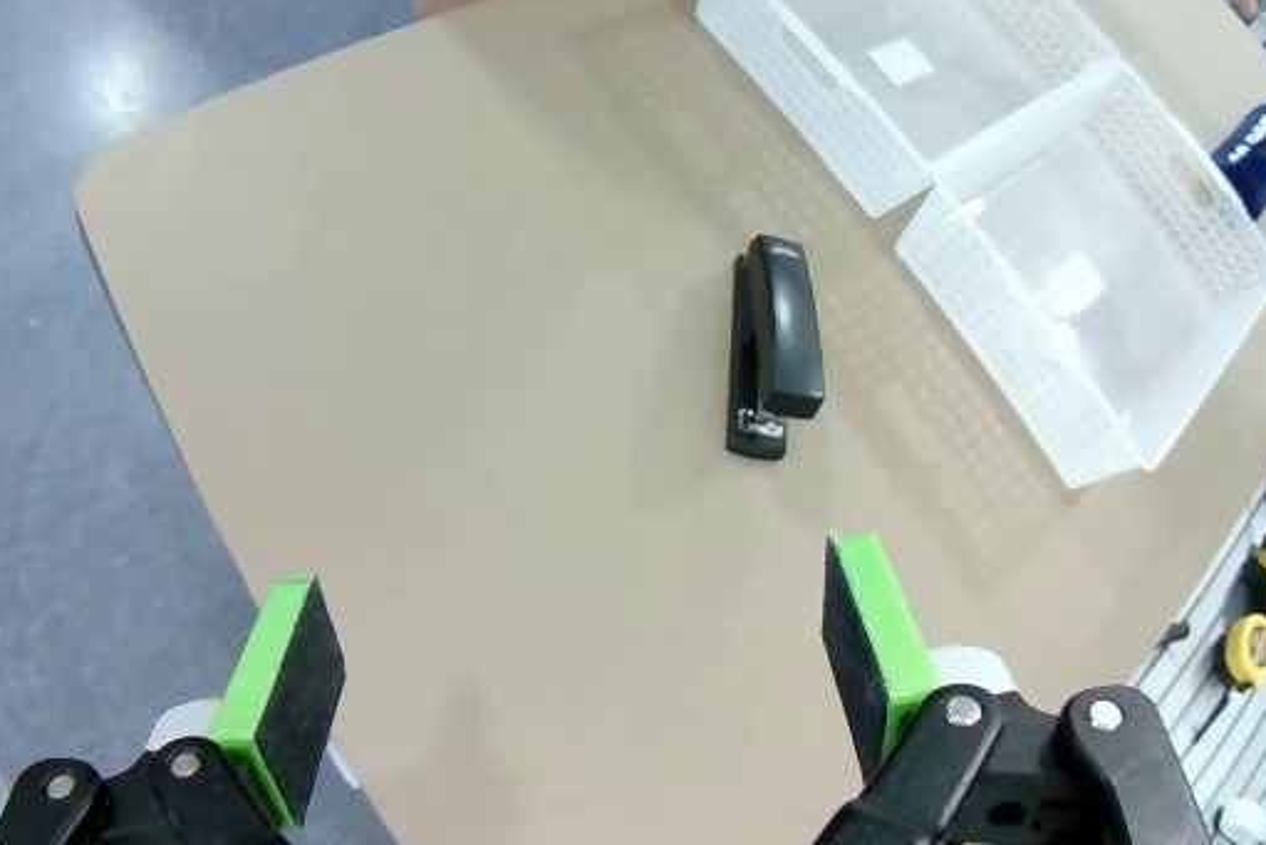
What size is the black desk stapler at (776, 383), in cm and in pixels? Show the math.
Physical size ≈ 11.8 cm
Edges: (773, 460), (783, 242)
Apparent size = √((783 - 773)² + (460 - 242)²) = 218 px
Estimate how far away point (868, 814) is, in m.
0.079
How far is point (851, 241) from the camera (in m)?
0.531
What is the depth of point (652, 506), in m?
0.439
